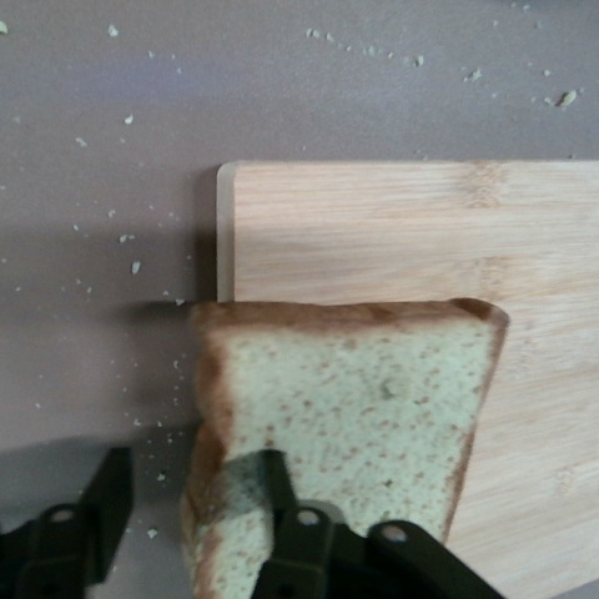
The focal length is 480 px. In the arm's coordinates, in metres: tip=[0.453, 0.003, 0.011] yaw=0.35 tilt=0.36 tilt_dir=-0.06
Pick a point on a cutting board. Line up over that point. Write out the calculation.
Cutting board: pixel (392, 224)
Where the gripper would land: (200, 477)
Offset right in the picture ~ 0.072 m
Offset up in the picture ~ 0.082 m
Picture right, in the arm's axes = (cos(yaw), sin(yaw)) = (cos(0.35), sin(0.35)) = (0.939, 0.343)
Picture up, in the arm's axes = (-sin(yaw), cos(yaw)) = (-0.343, 0.939)
Move = offset right * picture right + offset up * picture up = 0.072 * (0.939, 0.343) + 0.082 * (-0.343, 0.939) = (0.039, 0.102) m
New position = tip + move = (0.453, 0.003) + (0.039, 0.102) = (0.492, 0.105) m
Distance to move = sqrt(0.039**2 + 0.102**2) = 0.109 m
Already lined up (within 0.02 m)? 0.109 >= 0.02, so no
